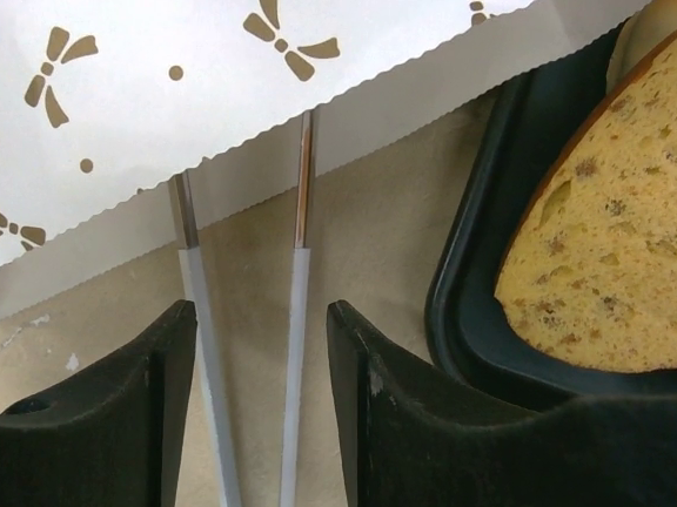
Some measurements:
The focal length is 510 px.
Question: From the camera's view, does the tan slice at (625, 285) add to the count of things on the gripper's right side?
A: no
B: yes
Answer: B

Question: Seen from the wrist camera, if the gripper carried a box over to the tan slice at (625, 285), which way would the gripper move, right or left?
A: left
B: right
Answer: B

